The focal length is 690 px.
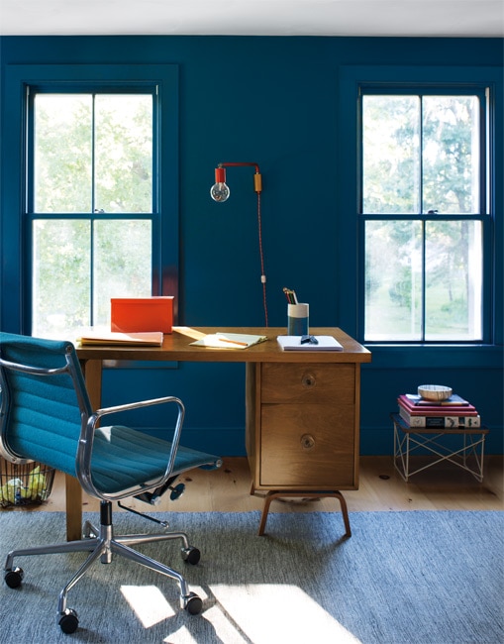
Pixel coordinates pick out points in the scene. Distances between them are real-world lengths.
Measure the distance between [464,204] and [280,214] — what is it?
1.08 meters

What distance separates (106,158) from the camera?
3.90m

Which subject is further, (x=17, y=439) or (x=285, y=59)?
(x=285, y=59)

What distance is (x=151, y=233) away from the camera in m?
3.91

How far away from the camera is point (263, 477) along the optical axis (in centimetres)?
270

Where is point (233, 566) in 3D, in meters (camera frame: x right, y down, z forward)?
(-0.07, 0.90, 2.56)

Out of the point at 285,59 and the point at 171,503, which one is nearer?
the point at 171,503

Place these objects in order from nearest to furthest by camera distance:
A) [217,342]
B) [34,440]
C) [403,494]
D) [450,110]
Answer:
1. [34,440]
2. [217,342]
3. [403,494]
4. [450,110]

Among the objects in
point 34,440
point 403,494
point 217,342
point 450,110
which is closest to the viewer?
point 34,440

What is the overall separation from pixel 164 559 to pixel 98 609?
0.40m

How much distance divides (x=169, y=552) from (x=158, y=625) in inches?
20.3

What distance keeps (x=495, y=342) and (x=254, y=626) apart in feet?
7.93

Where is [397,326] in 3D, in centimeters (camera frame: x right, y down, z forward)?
(84, 3, 400)

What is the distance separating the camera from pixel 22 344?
7.01ft

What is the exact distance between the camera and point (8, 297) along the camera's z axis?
386 centimetres

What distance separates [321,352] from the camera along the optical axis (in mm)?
2635

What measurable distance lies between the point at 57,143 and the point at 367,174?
177 cm

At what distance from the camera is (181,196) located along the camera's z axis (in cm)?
384

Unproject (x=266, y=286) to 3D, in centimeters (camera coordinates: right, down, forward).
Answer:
(8, -20, 390)

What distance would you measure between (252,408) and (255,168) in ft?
5.01

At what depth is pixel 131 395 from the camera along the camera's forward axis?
3.90 meters

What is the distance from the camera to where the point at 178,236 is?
12.6 feet
